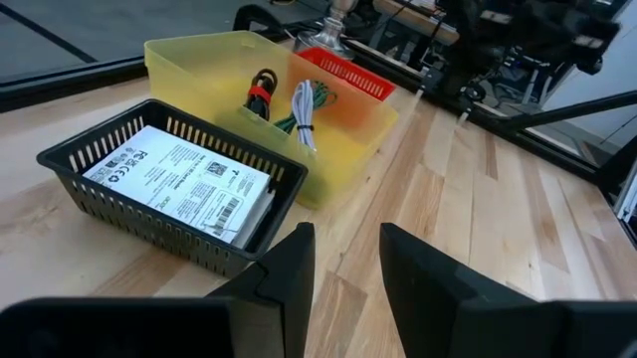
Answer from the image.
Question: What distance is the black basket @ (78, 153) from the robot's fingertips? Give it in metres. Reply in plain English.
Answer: 0.215 metres.

